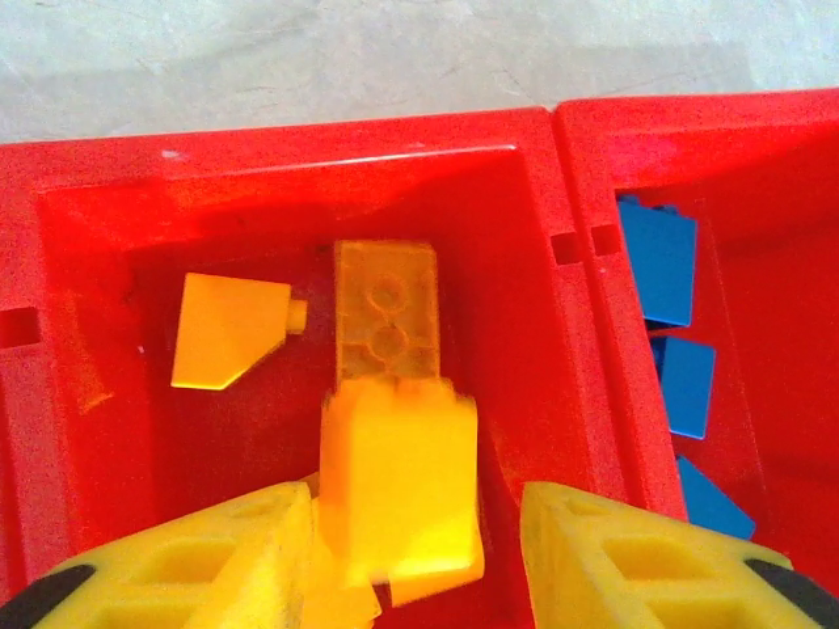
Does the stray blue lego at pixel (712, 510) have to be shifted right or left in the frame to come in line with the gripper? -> Left
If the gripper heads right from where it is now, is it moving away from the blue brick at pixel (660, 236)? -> No
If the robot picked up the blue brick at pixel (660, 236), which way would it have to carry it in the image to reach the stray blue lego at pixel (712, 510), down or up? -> Down
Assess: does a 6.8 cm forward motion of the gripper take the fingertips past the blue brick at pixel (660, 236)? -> No
